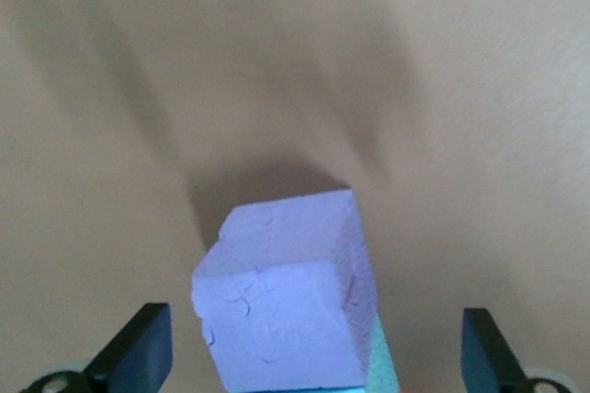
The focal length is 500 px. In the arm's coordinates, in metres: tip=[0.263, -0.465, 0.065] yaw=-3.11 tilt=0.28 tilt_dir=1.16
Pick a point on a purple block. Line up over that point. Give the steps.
Purple block: at (284, 290)
Spot straight below the gripper: (326, 299)
Gap right in the image ≈ -0.016 m
Gap up in the image ≈ 0.003 m
Image right, in the arm's axes = (cos(yaw), sin(yaw)) = (cos(-3.11), sin(-3.11)) = (-1.000, -0.032)
Image up, in the arm's axes = (-sin(yaw), cos(yaw)) = (0.032, -1.000)
Move = gap right * image right + gap up * image up = -0.016 * (-1.000, -0.032) + 0.003 * (0.032, -1.000) = (0.016, -0.002) m
New position = tip + move = (0.263, -0.465) + (0.016, -0.002) = (0.279, -0.467) m
Distance to move = sqrt(0.016^2 + (-0.002)^2) = 0.016 m
Lined up before the move (within 0.02 m)? 0.016 < 0.02, so yes
